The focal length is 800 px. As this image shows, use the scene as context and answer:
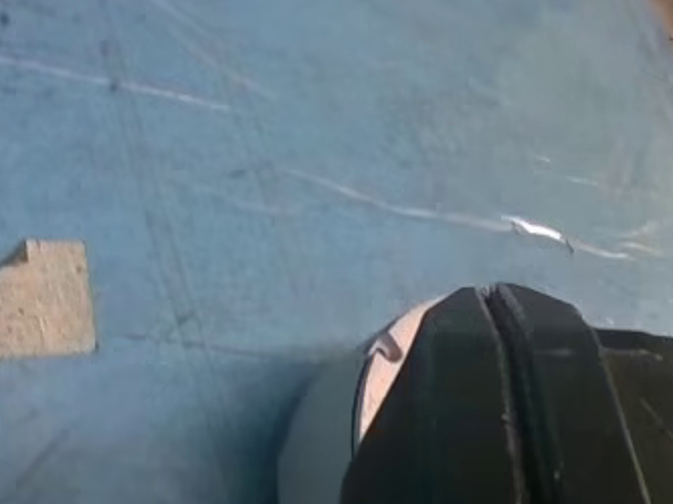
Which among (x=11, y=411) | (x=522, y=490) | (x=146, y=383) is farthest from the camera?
(x=146, y=383)

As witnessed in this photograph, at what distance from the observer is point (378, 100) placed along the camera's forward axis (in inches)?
11.00

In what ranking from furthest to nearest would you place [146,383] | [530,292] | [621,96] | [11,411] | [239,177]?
[621,96] → [239,177] → [146,383] → [11,411] → [530,292]

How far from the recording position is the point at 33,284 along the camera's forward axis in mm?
159

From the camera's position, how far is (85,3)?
0.208m

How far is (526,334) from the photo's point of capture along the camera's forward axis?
81mm

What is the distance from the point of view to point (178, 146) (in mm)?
204

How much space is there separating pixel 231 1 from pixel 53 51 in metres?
0.073

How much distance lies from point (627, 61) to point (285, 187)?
373 millimetres

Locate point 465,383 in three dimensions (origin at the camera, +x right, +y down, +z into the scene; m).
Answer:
(0.012, 0.012, 0.074)

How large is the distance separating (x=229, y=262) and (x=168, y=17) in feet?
0.254

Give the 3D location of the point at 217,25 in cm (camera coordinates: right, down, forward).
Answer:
(-3.5, -6.7, 24.0)

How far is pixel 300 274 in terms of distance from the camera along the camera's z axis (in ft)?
0.688

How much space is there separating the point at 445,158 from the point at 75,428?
0.179 metres

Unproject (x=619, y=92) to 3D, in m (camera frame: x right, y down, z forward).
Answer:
(0.171, -0.097, 0.469)

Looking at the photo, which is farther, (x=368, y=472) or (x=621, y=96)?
(x=621, y=96)

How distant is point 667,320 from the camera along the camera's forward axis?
0.353 meters

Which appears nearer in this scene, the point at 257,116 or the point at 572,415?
the point at 572,415

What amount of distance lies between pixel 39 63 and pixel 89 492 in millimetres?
99

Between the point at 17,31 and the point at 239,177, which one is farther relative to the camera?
the point at 239,177

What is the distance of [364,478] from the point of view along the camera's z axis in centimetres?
6.9

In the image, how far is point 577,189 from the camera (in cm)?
35.6
